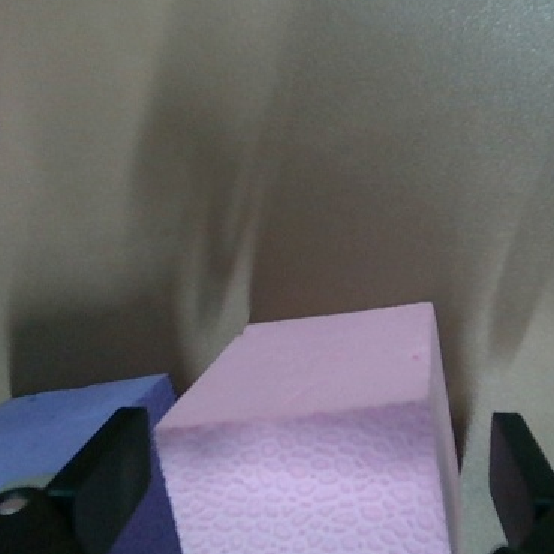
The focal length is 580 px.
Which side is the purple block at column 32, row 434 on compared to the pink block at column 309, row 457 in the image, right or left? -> Left
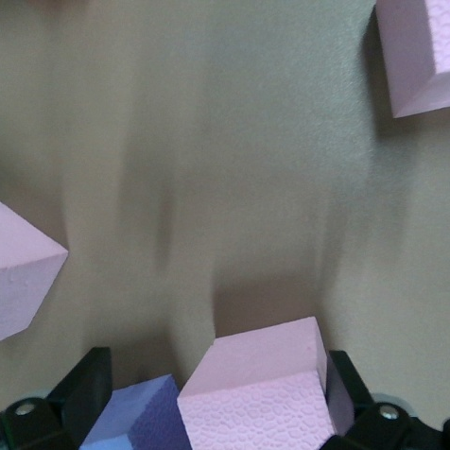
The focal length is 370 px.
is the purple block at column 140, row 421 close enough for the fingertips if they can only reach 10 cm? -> Yes
